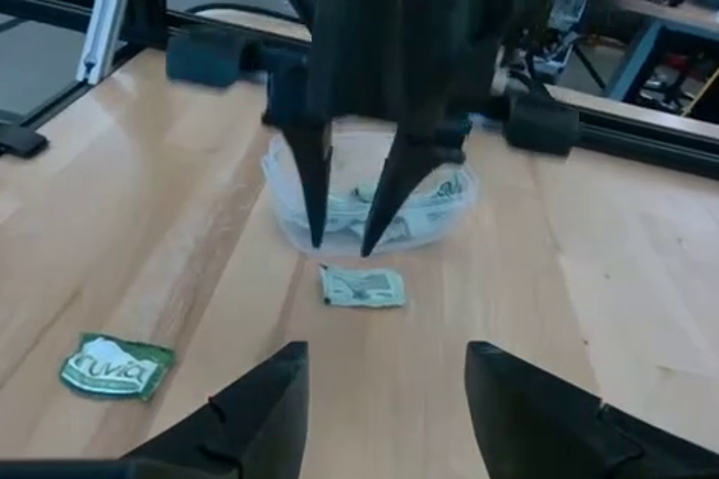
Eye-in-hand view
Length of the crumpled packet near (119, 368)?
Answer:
roughly 1.8 in
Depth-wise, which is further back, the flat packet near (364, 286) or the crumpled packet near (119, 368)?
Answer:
the flat packet
